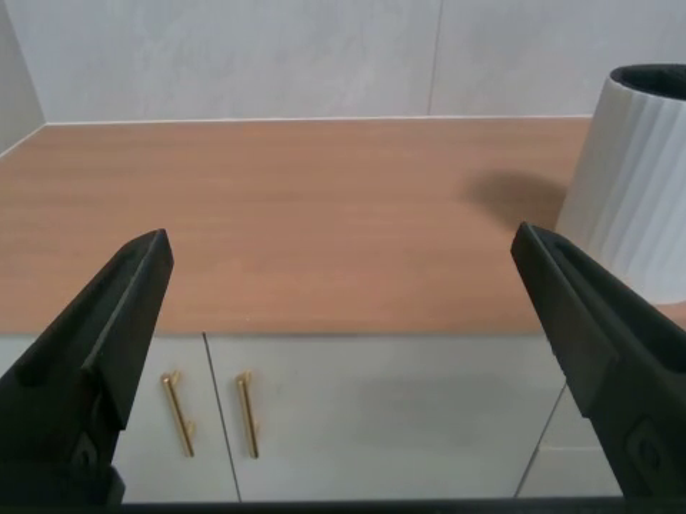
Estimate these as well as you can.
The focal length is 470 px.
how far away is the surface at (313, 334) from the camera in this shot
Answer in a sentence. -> The surface at (313, 334) is at a depth of 0.45 m.
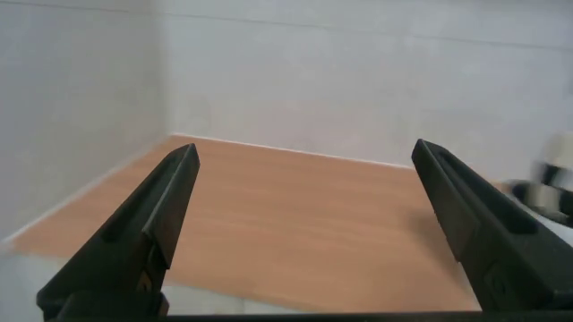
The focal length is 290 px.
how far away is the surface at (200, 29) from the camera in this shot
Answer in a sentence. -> The surface at (200, 29) is at a depth of 0.86 m.
